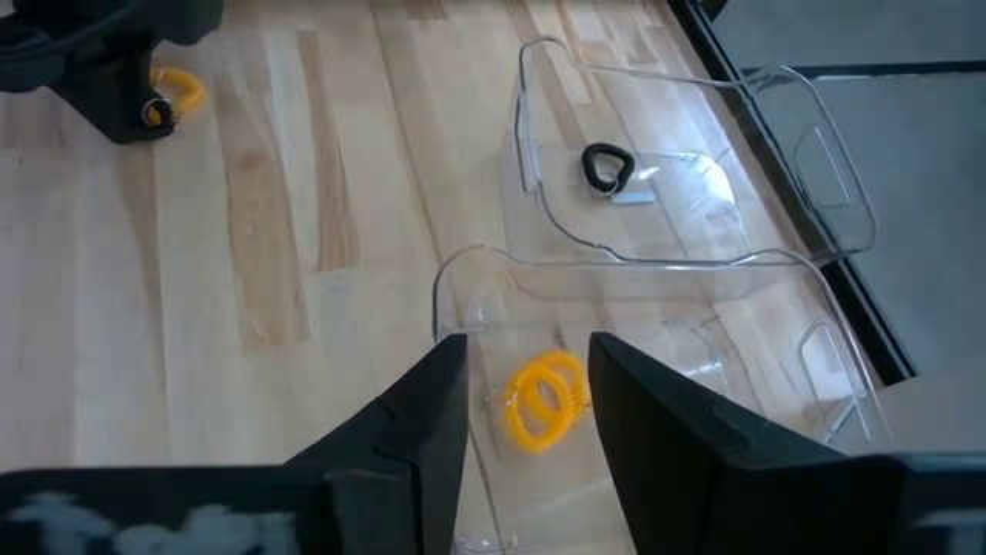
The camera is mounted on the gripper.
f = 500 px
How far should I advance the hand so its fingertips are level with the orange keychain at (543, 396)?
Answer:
196 mm
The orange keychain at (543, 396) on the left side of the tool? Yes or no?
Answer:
no
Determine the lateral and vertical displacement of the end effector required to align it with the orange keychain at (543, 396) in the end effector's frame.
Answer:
25 mm to the right and 144 mm down
